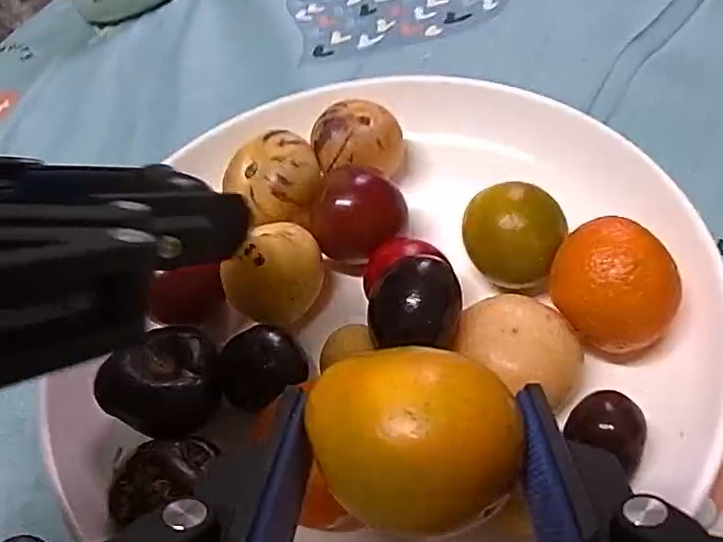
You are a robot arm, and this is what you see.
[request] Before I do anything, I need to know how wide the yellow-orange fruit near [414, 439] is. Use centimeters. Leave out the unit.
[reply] 3.7
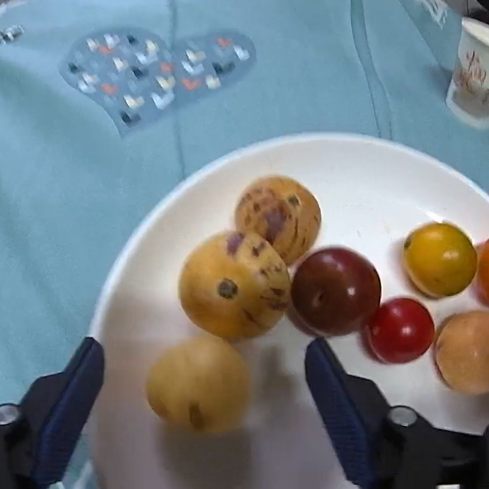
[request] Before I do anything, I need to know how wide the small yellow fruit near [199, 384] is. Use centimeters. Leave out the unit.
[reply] 3.8
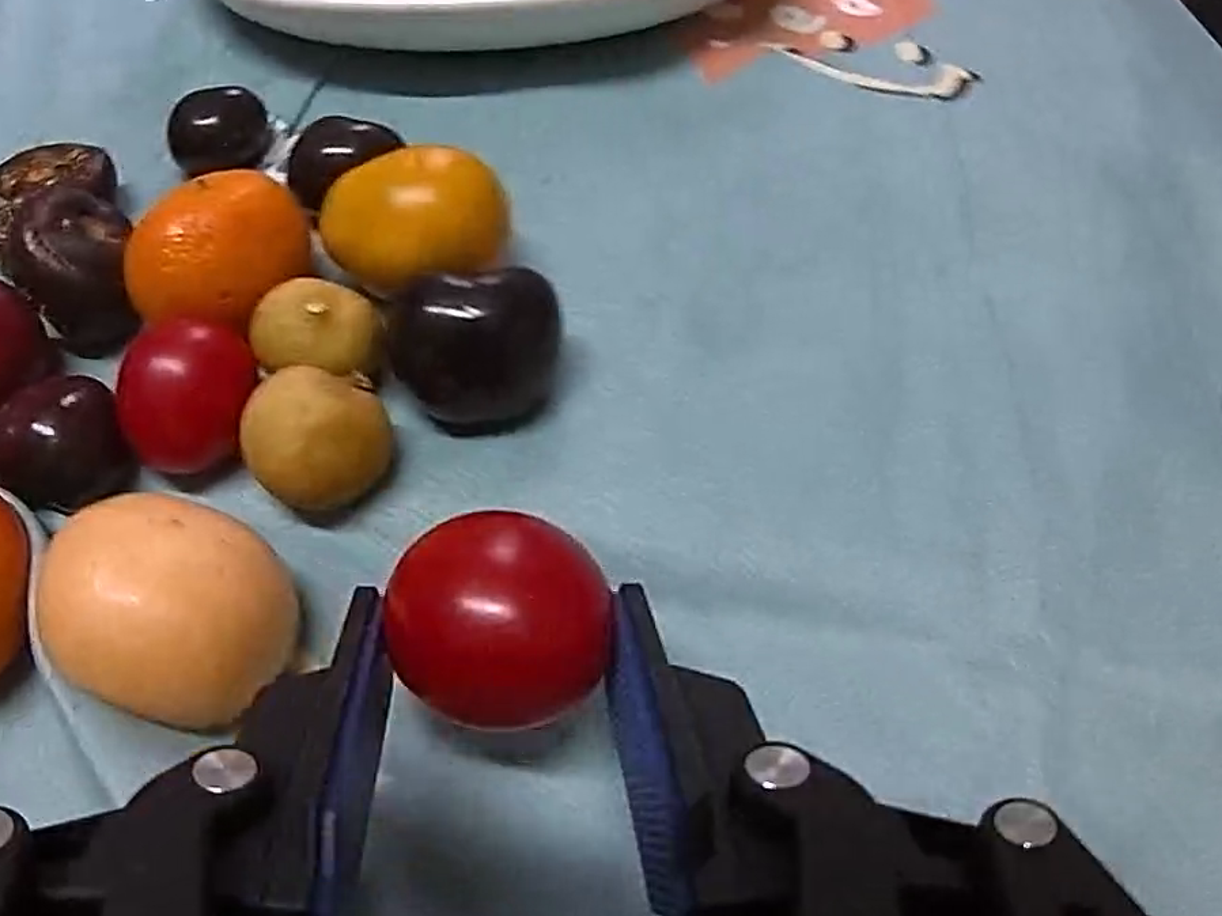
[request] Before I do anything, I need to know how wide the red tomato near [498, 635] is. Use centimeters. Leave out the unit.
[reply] 3.0
